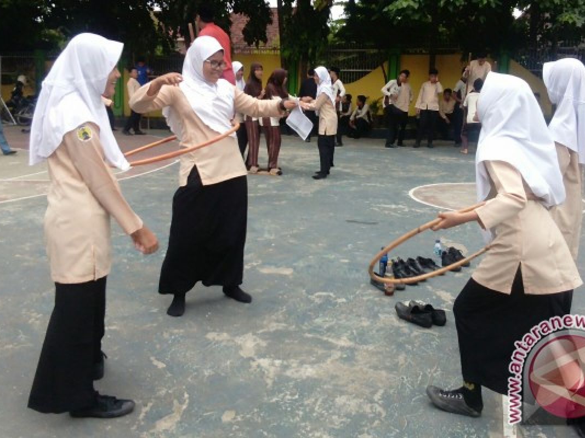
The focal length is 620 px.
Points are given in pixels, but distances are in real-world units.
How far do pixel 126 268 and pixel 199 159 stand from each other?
5.09 ft

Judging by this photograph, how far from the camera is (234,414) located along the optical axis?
10.6 feet

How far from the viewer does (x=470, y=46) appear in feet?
52.6

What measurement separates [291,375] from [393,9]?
36.8 feet

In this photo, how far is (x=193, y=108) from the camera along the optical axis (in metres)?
4.43

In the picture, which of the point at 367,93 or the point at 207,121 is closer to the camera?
the point at 207,121

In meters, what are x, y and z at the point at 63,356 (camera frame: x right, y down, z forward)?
(-1.11, 0.67, 3.06)

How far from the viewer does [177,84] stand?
165 inches

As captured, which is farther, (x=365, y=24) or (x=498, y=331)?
(x=365, y=24)

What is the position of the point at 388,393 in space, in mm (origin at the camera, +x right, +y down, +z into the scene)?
(538, 973, 3454)

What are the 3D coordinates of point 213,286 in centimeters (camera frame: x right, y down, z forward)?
(-64, 54, 505)

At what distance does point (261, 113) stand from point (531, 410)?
9.41 feet

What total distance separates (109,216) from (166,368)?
1052 millimetres

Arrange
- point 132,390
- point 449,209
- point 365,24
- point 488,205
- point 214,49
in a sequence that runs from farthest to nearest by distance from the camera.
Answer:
point 365,24 → point 449,209 → point 214,49 → point 132,390 → point 488,205

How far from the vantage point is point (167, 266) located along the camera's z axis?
4.52 metres

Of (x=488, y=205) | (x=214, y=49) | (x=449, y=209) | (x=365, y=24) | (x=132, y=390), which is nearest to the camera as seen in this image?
(x=488, y=205)

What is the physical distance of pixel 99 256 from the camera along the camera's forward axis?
3.07 metres

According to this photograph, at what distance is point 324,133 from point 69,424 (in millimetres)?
7405

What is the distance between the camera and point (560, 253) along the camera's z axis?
303 centimetres

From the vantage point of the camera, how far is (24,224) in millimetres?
6803

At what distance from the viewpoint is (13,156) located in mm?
11859

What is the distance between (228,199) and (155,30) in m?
15.3

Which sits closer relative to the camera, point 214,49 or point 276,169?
point 214,49
